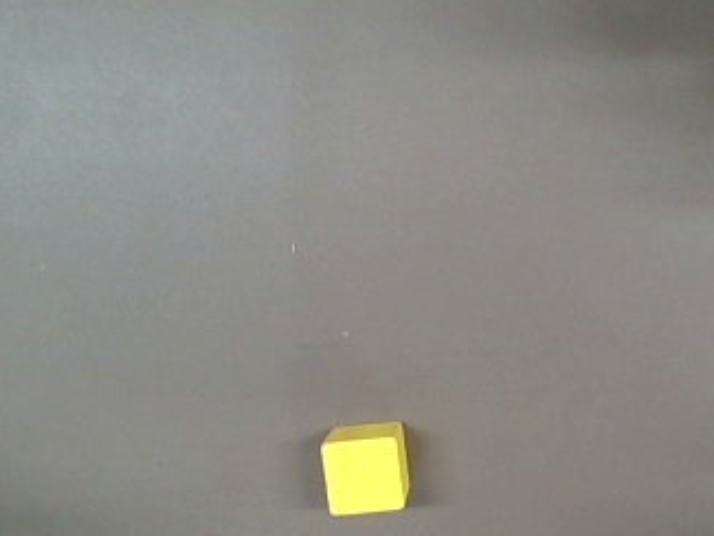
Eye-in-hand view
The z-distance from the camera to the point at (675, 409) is 559 millimeters.
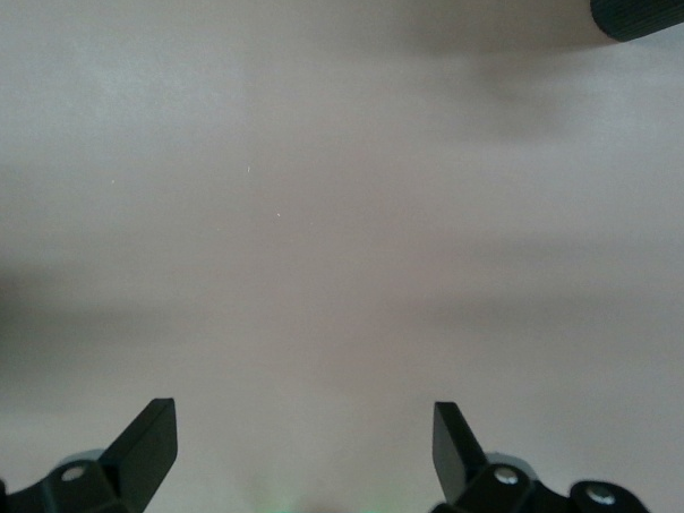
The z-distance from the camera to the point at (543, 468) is 649 millimeters.
